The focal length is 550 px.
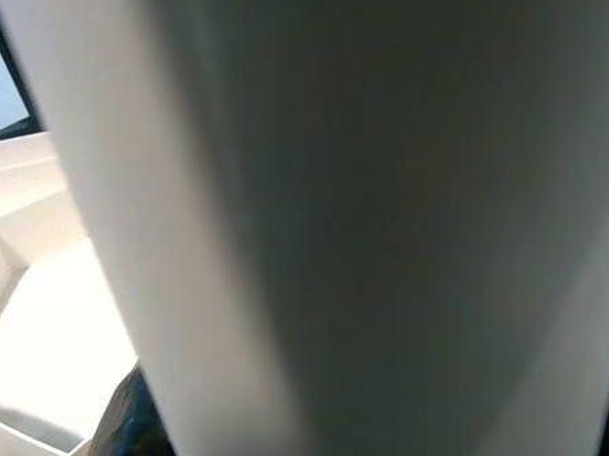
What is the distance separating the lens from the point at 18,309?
0.29m

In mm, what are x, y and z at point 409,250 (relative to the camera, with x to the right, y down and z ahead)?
(10, 2, 50)

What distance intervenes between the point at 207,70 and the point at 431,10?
19mm

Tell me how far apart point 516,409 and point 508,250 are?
0.02m

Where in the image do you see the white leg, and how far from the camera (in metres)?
[385, 185], 0.048 metres

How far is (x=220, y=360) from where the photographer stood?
2.34 inches

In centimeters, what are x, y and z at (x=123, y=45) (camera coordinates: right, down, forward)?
(-1.6, -1.7, 4.9)

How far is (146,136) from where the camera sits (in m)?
0.05

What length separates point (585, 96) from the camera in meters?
0.05

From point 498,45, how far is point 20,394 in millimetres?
260

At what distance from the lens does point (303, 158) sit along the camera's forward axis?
1.84 inches

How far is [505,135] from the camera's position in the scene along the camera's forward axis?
48mm

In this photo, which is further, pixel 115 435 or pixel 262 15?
pixel 115 435

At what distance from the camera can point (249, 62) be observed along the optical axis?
4.4 centimetres

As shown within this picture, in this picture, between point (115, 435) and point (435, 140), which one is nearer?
point (435, 140)

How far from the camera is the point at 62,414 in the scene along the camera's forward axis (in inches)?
9.12
